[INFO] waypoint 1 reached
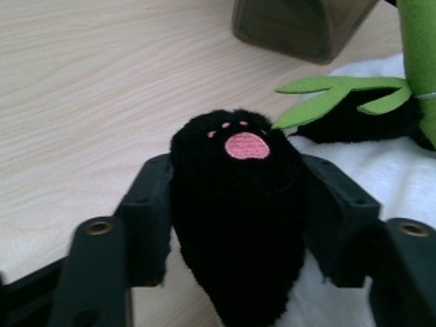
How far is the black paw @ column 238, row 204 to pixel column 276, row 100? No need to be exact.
9 inches
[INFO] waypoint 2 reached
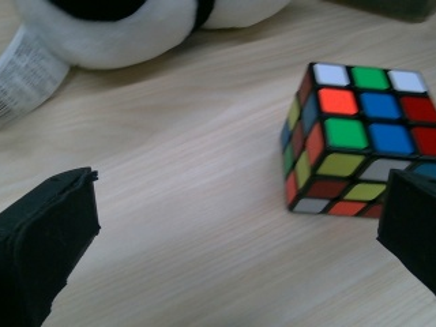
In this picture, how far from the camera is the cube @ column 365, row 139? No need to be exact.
5 inches
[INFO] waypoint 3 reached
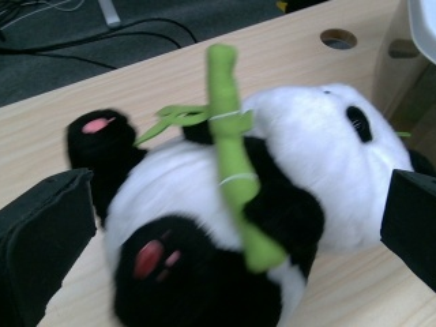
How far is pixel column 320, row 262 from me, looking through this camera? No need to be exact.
9 inches
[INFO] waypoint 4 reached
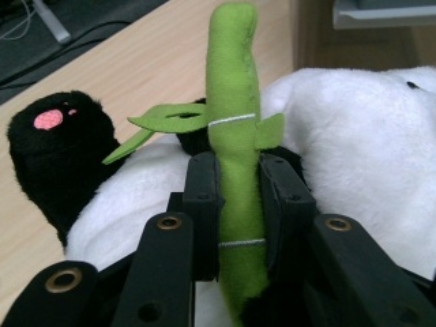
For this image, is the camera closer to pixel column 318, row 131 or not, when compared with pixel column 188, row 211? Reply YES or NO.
NO
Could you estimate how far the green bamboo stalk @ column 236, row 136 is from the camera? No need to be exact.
4 inches
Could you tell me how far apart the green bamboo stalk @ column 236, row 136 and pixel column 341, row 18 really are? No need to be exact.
6 inches
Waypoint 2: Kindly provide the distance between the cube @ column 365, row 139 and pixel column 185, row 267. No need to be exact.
4 inches
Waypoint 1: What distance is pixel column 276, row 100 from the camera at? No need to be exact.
11 inches
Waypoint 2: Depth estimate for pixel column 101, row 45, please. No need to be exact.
7 inches
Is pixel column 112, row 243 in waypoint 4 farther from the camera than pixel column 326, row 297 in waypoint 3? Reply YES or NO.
NO
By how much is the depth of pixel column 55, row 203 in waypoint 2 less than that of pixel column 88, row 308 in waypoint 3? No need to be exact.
6 inches
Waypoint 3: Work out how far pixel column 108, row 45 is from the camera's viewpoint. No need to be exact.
57 inches
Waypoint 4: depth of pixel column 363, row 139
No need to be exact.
4 inches
